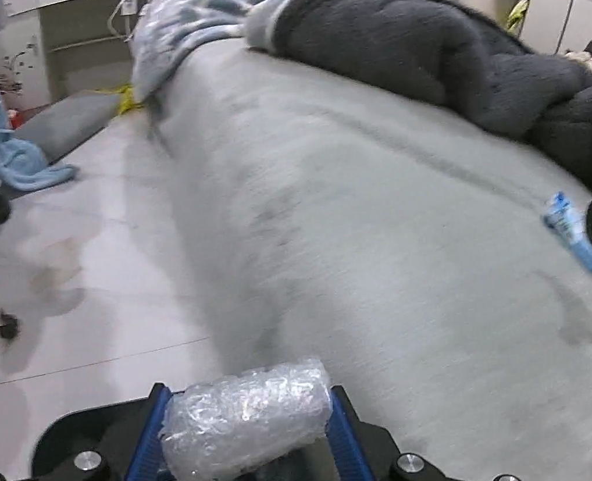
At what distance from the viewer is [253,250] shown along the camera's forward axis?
28.0cm

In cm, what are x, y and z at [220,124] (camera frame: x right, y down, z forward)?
(-8.1, -13.5, 38.8)

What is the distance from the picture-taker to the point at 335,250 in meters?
0.22

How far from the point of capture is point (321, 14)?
39.4cm

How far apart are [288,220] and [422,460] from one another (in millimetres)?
197

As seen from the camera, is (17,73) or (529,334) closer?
(529,334)

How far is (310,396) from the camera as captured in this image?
0.10m

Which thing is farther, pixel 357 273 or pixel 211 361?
pixel 211 361

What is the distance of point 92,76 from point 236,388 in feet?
5.90

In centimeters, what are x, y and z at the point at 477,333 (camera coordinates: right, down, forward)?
(9.2, 4.2, 15.7)

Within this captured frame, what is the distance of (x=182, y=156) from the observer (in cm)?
55.7

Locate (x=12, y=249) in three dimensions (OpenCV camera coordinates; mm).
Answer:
(-683, -8, 673)

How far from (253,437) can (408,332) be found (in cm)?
10.3

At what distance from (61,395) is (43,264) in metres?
0.34

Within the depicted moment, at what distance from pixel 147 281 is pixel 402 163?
58.2 cm

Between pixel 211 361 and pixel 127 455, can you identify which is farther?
pixel 211 361

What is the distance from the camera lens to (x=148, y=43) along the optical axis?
64.5 cm

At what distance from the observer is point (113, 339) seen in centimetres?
56.5

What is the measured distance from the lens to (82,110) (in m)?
1.10

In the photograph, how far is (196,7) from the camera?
596mm

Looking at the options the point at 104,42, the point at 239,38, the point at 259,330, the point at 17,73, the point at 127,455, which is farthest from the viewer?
the point at 104,42

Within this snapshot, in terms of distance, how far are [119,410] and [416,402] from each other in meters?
0.22

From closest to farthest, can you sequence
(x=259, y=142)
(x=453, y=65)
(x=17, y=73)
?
1. (x=259, y=142)
2. (x=453, y=65)
3. (x=17, y=73)
